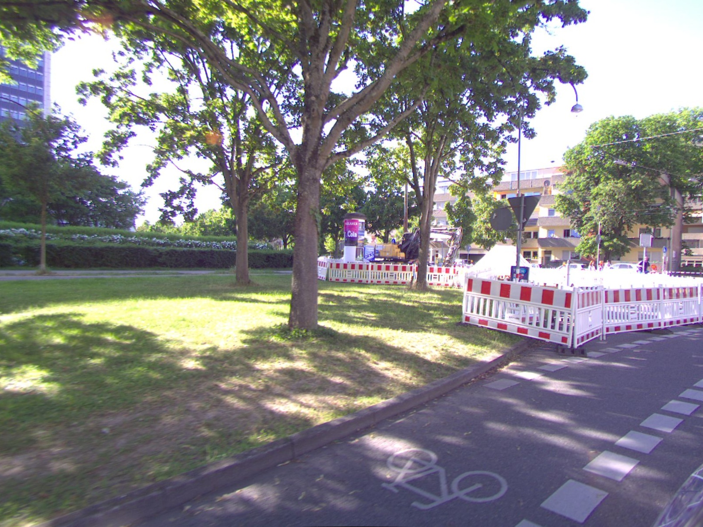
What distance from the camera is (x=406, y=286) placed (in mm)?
17856

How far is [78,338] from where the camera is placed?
6.68 m

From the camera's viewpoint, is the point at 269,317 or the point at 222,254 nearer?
the point at 269,317

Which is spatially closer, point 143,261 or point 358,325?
point 358,325

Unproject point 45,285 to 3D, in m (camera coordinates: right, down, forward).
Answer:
(-10.16, 0.70, 14.61)

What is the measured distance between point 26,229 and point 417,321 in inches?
1149

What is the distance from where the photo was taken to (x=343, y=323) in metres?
8.45

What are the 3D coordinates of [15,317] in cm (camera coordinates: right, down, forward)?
(-639, 99, 838)

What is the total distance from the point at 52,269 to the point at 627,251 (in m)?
51.7

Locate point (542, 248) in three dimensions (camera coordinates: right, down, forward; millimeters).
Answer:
(26059, -1968, 59244)

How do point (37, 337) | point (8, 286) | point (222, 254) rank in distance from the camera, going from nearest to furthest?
point (37, 337)
point (8, 286)
point (222, 254)

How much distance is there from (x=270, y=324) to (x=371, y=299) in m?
5.23

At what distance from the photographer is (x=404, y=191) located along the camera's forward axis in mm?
40207

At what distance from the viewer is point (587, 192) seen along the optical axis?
54.0 metres

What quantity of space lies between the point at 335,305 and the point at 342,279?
10.0 m

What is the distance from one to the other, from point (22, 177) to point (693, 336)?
23.0 meters

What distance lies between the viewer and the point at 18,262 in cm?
2279

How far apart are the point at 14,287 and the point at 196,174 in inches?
259

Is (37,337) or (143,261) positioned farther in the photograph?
(143,261)

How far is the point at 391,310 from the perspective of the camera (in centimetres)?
1070

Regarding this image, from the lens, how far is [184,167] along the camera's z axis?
1936 cm

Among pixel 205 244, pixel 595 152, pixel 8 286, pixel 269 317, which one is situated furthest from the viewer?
pixel 595 152

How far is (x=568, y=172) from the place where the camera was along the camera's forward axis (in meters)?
56.9
